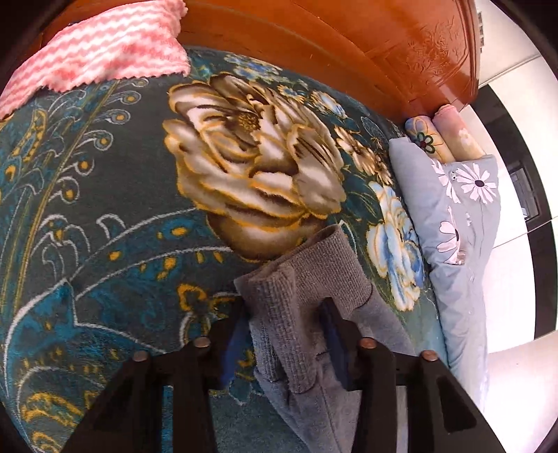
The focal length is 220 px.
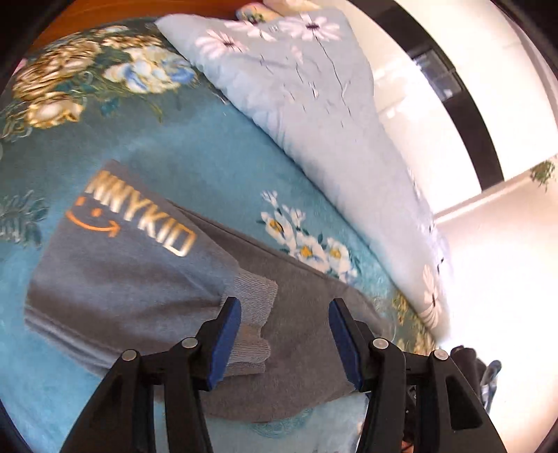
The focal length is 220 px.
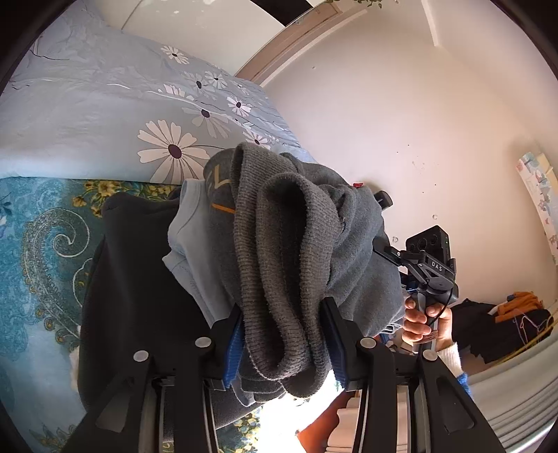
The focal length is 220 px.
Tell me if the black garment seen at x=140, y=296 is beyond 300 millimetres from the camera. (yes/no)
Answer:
no
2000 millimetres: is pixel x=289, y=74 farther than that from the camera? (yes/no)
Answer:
yes
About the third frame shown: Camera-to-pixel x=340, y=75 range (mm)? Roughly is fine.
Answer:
1963 millimetres
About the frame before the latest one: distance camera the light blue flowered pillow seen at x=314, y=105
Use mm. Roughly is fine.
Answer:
487 millimetres
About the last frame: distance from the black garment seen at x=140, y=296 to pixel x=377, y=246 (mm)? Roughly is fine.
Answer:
248 millimetres
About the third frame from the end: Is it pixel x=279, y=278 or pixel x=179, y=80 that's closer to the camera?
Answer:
pixel x=279, y=278
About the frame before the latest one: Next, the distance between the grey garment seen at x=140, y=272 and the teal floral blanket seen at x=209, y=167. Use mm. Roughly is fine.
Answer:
183 millimetres
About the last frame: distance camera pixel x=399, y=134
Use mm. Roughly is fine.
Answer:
1624 millimetres
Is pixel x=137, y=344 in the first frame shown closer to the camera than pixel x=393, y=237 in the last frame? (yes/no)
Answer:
yes
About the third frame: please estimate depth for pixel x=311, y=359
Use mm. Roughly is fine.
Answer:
101 millimetres
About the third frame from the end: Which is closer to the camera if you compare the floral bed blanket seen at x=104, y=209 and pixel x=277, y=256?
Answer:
the floral bed blanket seen at x=104, y=209
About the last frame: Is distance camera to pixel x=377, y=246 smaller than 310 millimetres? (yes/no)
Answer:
yes
